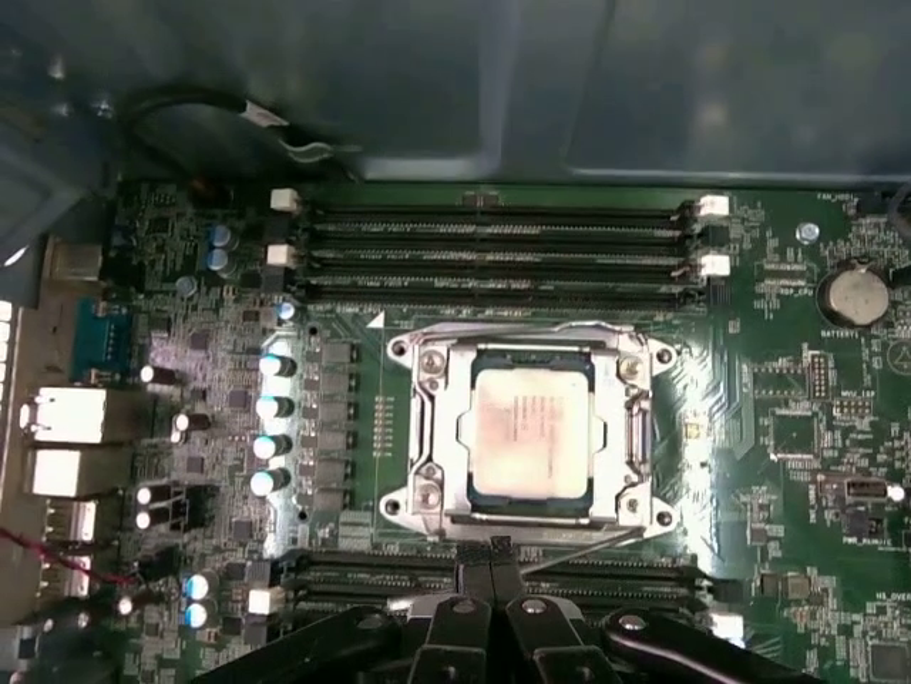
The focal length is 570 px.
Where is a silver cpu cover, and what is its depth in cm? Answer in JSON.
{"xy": [530, 445], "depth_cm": 19.1}
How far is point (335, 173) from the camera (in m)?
0.21
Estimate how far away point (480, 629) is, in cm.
9.9
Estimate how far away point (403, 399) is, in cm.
20.2
